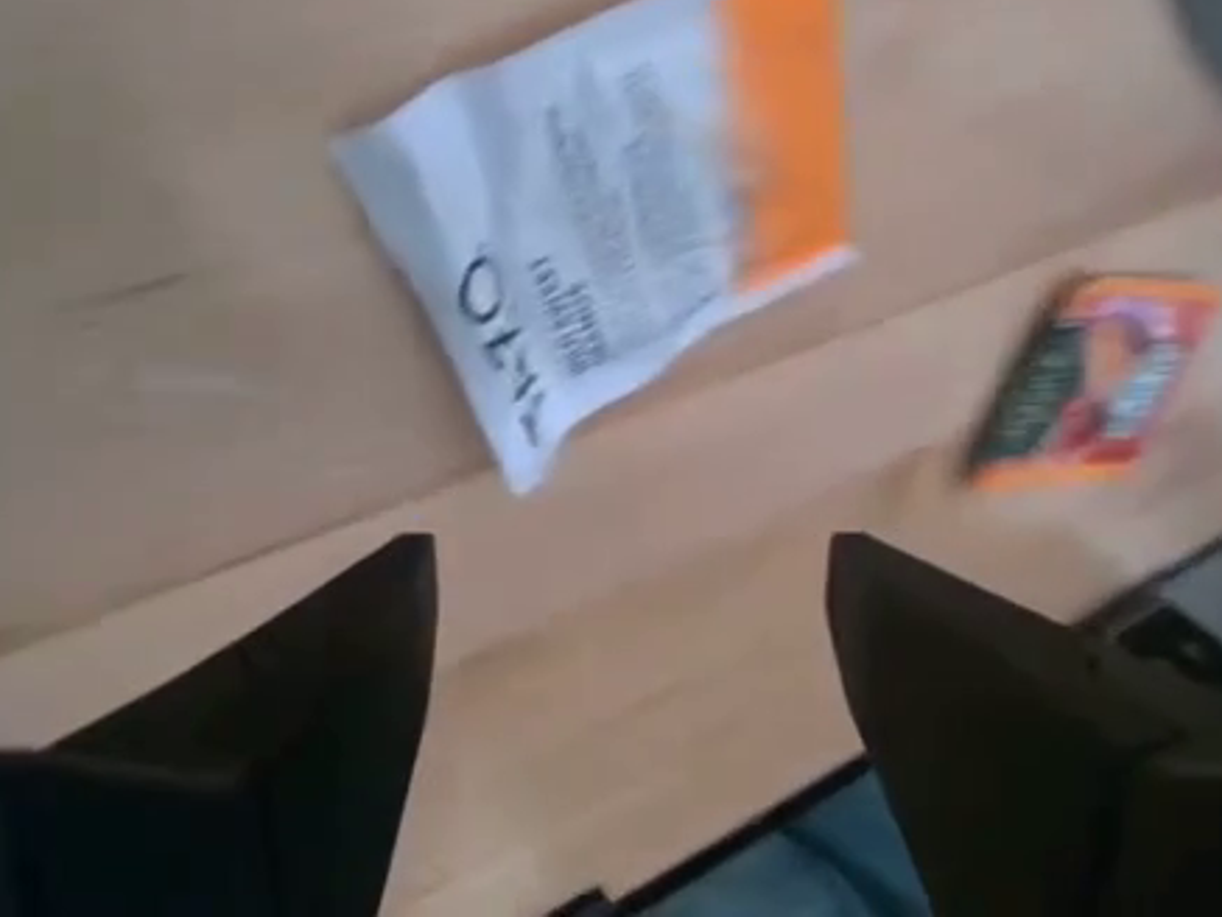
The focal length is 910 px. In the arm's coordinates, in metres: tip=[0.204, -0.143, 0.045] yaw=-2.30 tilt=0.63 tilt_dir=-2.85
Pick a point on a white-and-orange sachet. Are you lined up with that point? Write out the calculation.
White-and-orange sachet: pixel (619, 177)
Where the gripper would land if lowered straight down: (468, 395)
Error right in the image ≈ 0.028 m
Error up in the image ≈ 0.029 m
Image right, in the arm's axes = (cos(yaw), sin(yaw)) = (cos(-2.30), sin(-2.30)) = (-0.666, -0.746)
Image up, in the arm's axes = (-sin(yaw), cos(yaw)) = (0.746, -0.666)
Move = error right × image right + error up × image up = 0.028 × (-0.666, -0.746) + 0.029 × (0.746, -0.666) = (0.003, -0.040) m
Target = tip + move = (0.204, -0.143) + (0.003, -0.040) = (0.207, -0.183) m
Length of the move = √(0.003² + (-0.040)²) = 0.040 m
Lined up (within 0.02 m)? 0.040 ≥ 0.02, so no
